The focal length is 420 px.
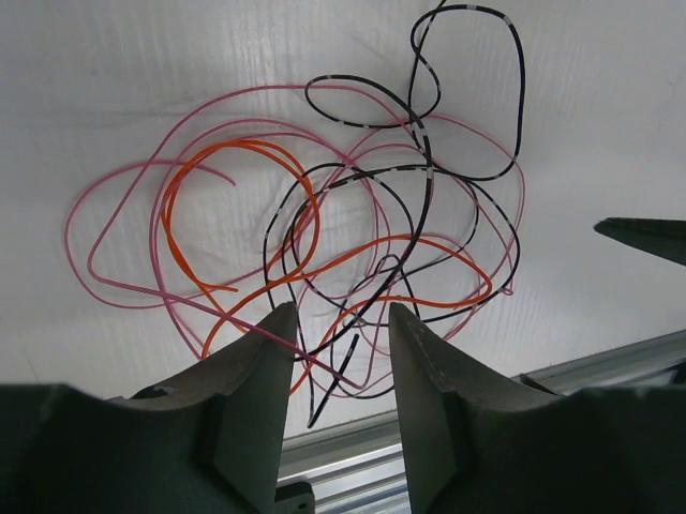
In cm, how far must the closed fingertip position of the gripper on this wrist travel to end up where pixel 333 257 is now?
8.2

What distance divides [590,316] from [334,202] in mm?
251

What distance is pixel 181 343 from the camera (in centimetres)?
22.2

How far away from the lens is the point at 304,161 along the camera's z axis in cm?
19.9

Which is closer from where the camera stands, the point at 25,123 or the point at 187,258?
the point at 25,123

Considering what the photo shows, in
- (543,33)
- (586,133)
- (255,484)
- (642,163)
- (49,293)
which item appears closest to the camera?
(255,484)

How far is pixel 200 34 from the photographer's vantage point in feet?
0.531

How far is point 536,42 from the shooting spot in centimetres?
21.1

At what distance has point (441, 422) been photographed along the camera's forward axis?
67 mm

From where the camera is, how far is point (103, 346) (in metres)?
0.208

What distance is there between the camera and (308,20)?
172 mm

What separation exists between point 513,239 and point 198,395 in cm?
24.3

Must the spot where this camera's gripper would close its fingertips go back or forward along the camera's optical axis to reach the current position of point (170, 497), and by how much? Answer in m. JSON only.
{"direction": "back", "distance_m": 0.096}

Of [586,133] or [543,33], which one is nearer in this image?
[543,33]

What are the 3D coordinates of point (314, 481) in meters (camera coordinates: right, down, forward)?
(-0.023, 0.165, 0.317)

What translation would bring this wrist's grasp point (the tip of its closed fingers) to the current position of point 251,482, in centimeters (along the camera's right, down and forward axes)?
(-1.7, 2.6, -6.8)

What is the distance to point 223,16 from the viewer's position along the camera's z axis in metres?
0.161

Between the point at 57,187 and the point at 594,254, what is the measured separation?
1.081 feet

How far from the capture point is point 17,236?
0.566 ft

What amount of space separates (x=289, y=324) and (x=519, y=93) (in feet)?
0.590

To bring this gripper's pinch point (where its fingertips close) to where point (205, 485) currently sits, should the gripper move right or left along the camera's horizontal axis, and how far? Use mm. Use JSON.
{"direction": "left", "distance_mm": 19}

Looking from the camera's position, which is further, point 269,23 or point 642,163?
point 642,163

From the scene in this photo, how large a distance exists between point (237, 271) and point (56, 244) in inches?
3.09

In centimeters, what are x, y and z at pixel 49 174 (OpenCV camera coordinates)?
(-11.8, -3.6, 16.6)

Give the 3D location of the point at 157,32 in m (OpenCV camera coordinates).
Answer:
(-0.071, -0.087, 0.157)

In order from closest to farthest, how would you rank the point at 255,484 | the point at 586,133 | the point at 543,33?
the point at 255,484, the point at 543,33, the point at 586,133

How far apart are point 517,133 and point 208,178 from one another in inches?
6.57
